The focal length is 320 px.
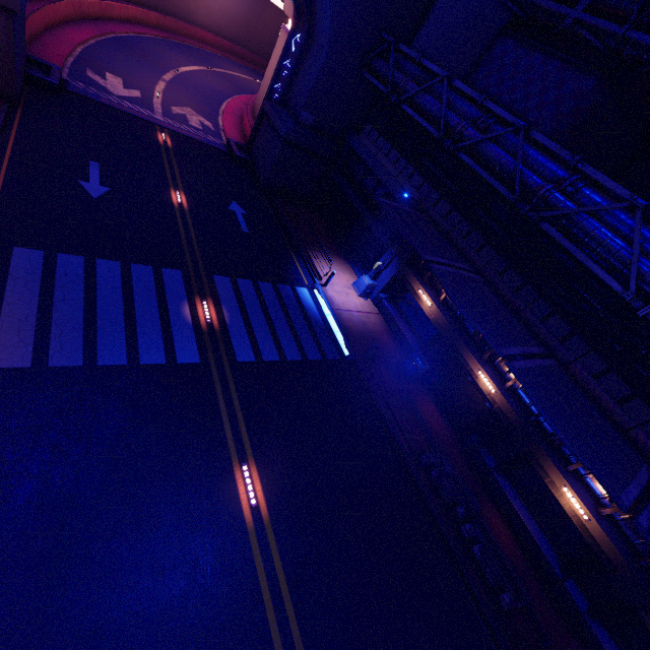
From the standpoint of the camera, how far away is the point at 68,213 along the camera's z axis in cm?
1223

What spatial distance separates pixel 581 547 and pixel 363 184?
20816 mm

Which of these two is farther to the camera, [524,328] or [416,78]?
[416,78]

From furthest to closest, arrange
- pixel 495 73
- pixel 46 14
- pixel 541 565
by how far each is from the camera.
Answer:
pixel 46 14 → pixel 495 73 → pixel 541 565

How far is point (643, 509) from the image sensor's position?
774 cm

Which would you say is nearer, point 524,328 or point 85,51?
point 524,328

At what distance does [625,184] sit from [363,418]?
2127cm

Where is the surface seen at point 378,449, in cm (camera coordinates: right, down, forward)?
(206, 480, 1255)

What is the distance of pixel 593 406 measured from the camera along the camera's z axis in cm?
1062

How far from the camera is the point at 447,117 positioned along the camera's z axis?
14695 millimetres

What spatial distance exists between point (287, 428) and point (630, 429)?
1213 centimetres

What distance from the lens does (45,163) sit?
13.3 metres

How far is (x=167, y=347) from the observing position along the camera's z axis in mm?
10695

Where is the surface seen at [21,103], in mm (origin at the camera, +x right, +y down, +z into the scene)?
(-14065, -10296, 15078)

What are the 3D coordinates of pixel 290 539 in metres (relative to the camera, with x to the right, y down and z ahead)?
(-0.93, 5.84, 8.84)

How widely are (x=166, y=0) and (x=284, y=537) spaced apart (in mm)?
50766

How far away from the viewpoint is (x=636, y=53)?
13148 millimetres

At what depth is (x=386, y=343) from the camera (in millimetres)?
17422

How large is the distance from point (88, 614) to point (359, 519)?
22.7 feet

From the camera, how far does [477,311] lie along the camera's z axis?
10.9 m

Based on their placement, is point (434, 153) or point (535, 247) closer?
point (535, 247)

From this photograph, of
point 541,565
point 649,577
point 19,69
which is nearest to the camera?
point 649,577

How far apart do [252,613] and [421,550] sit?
19.4 ft
